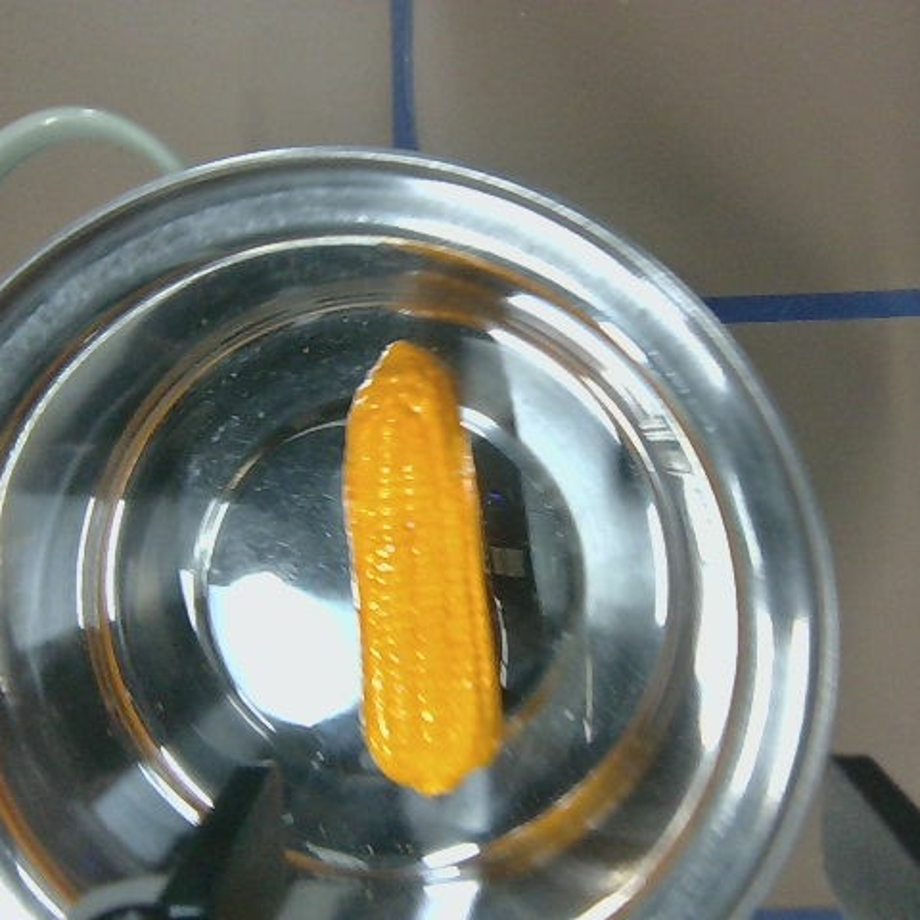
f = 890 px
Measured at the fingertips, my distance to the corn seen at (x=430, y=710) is 0.097 meters.
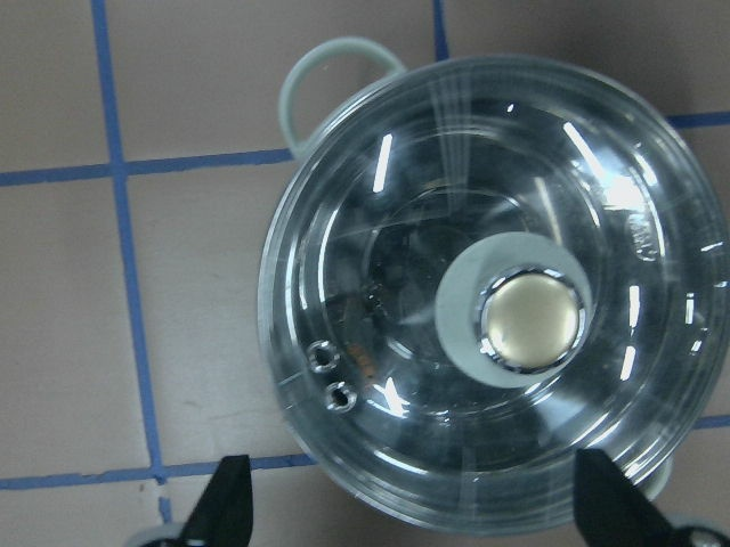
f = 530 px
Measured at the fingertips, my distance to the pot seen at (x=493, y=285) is 0.086 meters.
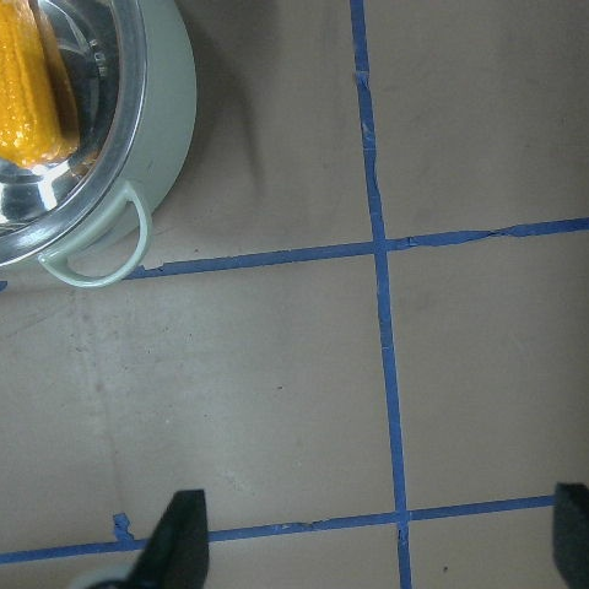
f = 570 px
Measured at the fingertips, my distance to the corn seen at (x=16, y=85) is 0.332 meters.
